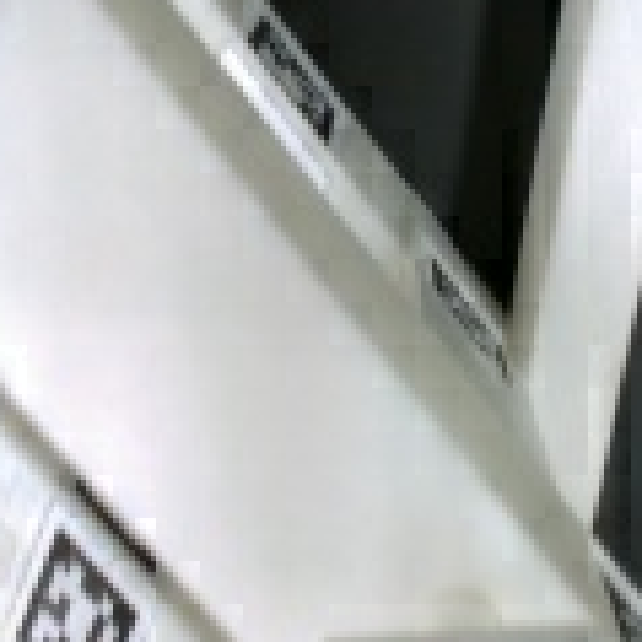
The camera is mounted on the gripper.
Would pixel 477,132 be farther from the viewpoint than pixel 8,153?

Yes.

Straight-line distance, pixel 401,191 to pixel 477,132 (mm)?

22 mm.

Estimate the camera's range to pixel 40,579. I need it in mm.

197 mm.

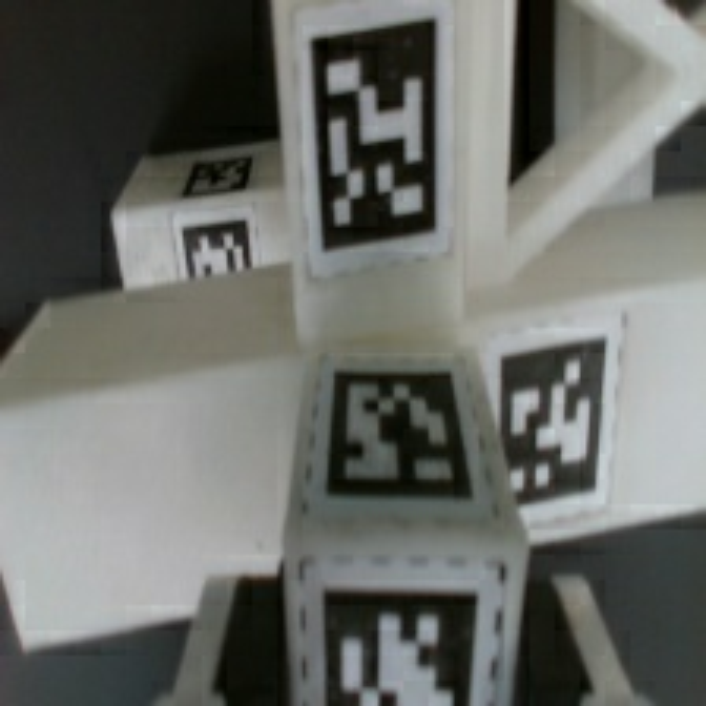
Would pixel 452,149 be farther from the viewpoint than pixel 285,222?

No.

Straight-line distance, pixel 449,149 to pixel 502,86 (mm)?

14 mm.

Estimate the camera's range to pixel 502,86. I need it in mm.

94 mm.

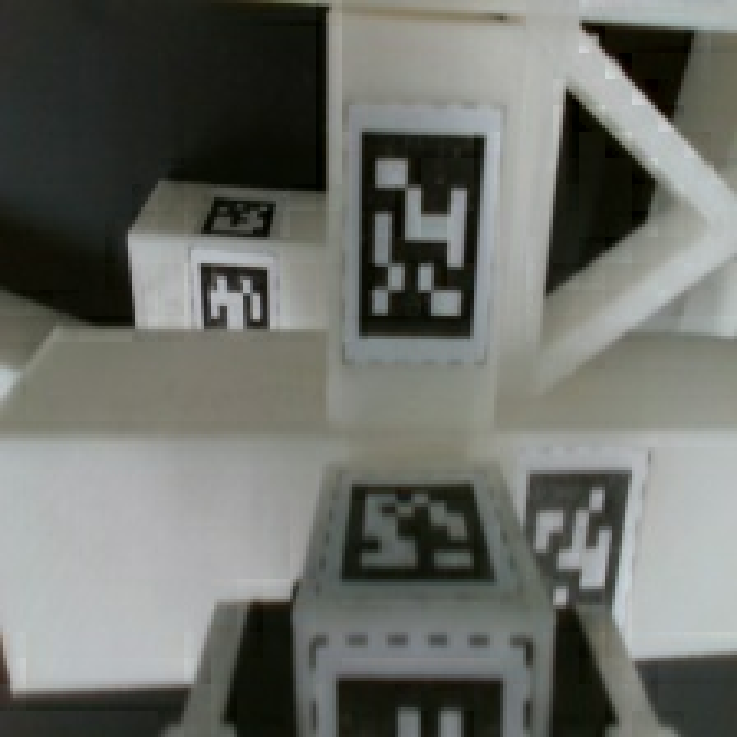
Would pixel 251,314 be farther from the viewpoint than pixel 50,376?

Yes.

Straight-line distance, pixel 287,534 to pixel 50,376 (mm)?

47 mm.

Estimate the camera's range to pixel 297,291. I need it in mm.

152 mm.

